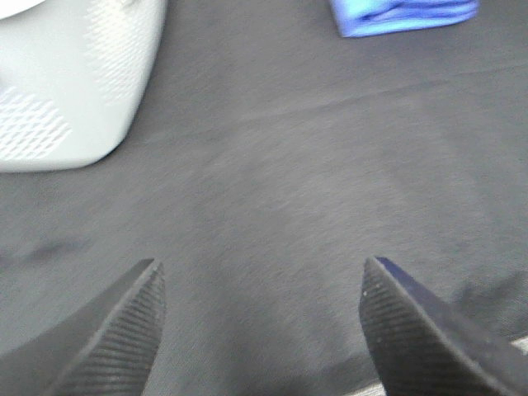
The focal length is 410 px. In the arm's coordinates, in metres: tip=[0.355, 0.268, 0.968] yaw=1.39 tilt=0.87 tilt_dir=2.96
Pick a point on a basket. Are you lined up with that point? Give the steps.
Basket: pixel (75, 82)
Spot straight below the gripper: (251, 362)
Gap right in the picture ≈ -0.148 m
Gap up in the picture ≈ 0.199 m
Picture right, in the arm's axes = (cos(yaw), sin(yaw)) = (cos(1.39), sin(1.39)) = (0.180, 0.984)
Picture up, in the arm's axes = (-sin(yaw), cos(yaw)) = (-0.984, 0.180)
Move = gap right · picture right + gap up · picture up = -0.148 · (0.180, 0.984) + 0.199 · (-0.984, 0.180) = (-0.222, -0.110) m
Target = tip + move = (0.355, 0.268) + (-0.222, -0.110) = (0.133, 0.158) m
Distance to move = √((-0.222)² + (-0.110)²) = 0.248 m
Lined up (within 0.02 m)? 0.248 ≥ 0.02, so no
